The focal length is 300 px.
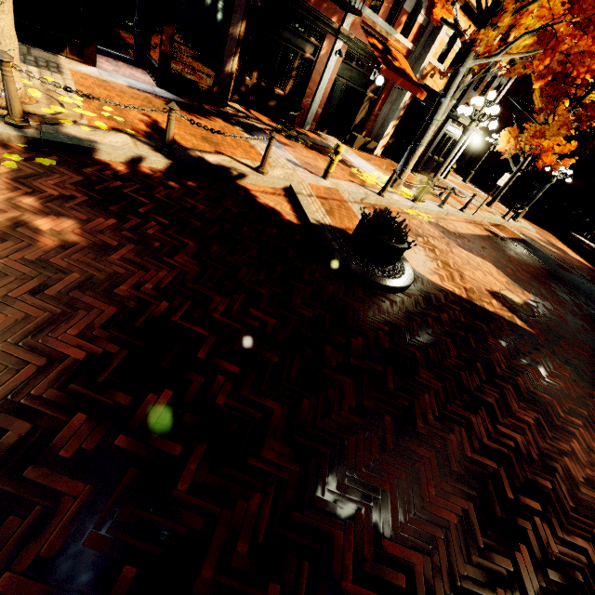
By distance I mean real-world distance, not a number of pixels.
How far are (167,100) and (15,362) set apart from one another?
806 cm

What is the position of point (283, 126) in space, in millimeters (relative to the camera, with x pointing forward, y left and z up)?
(10977, 532, 6294)

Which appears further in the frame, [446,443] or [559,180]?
[559,180]

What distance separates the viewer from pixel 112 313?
2799 mm

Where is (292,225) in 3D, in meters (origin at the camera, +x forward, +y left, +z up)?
(5.70, 0.10, 1.38)

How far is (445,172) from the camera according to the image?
19125 mm

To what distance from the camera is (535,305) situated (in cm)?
821

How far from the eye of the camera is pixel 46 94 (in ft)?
17.0

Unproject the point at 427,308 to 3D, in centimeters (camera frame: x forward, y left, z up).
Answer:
(547, -238, -20)

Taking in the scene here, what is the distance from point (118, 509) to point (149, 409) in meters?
0.65

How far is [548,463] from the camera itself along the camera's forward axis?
3.74 metres

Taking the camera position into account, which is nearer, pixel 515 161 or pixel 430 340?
pixel 430 340

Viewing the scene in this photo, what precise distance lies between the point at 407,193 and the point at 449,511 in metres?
10.7

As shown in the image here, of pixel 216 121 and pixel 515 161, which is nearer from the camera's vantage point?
pixel 216 121

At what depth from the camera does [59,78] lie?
595cm

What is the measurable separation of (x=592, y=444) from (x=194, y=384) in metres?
5.77

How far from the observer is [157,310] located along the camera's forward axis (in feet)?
9.96

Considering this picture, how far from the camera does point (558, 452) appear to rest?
157 inches

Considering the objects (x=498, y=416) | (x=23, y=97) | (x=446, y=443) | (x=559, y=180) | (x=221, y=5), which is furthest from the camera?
(x=559, y=180)

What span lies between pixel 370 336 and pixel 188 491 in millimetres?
2869

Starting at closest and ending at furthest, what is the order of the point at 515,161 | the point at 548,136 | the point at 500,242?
the point at 500,242
the point at 548,136
the point at 515,161

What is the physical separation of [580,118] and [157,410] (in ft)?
68.3

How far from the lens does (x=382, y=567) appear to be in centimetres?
219
